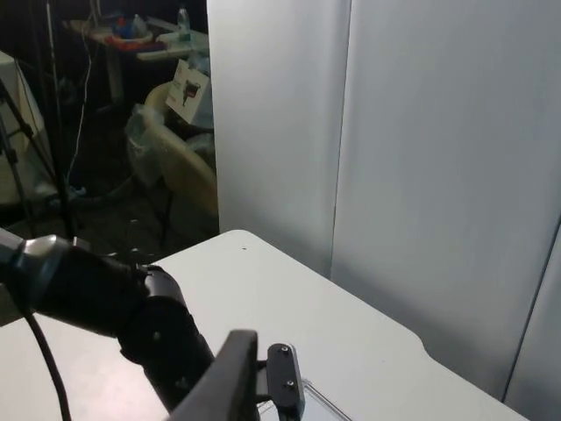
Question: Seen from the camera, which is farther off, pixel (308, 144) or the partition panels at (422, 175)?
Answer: Pixel (308, 144)

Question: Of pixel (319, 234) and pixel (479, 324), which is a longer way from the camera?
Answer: Pixel (319, 234)

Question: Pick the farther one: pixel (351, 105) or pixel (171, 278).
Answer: Pixel (351, 105)

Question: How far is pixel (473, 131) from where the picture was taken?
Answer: 30 inches

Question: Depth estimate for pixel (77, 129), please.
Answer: 124 inches

